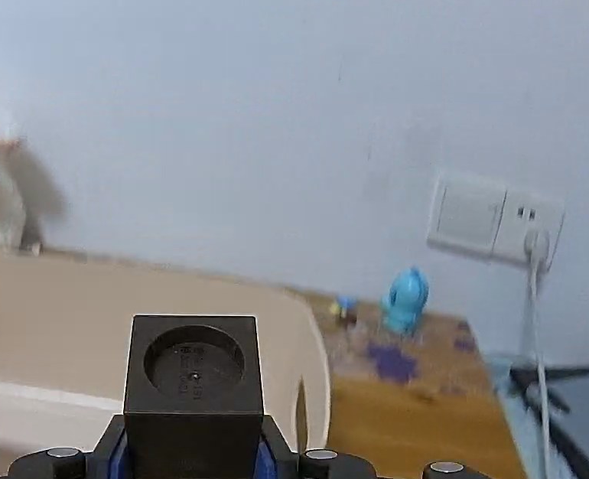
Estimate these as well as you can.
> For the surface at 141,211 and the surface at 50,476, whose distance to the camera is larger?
the surface at 141,211
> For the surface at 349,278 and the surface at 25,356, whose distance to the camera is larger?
the surface at 349,278
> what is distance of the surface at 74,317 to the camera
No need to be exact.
389 mm
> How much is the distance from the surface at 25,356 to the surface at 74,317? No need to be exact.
56 mm
